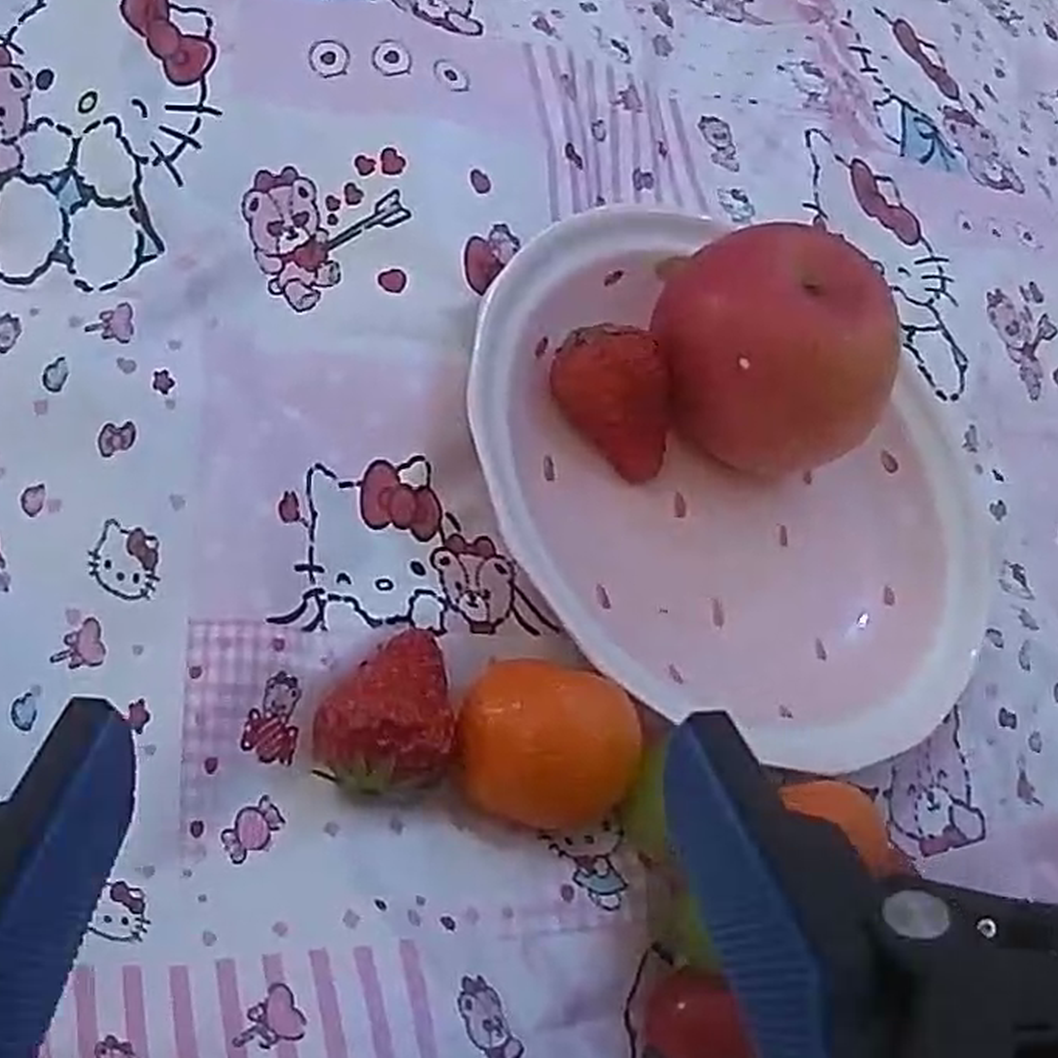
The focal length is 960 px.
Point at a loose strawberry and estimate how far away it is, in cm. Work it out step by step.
Pixel: (386, 716)
Edges: (311, 722), (454, 703)
Apparent span = √((454 - 311)² + (722 - 703)²) = 144 px
Actual span ≈ 3.3 cm
Depth = focal length · actual span / apparent span = 960 · 3.3 / 144 = 22.0 cm
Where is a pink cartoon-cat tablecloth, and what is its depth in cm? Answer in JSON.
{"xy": [112, 353], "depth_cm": 23.6}
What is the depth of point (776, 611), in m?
0.285
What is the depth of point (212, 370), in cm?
25.0
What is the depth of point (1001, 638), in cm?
29.1
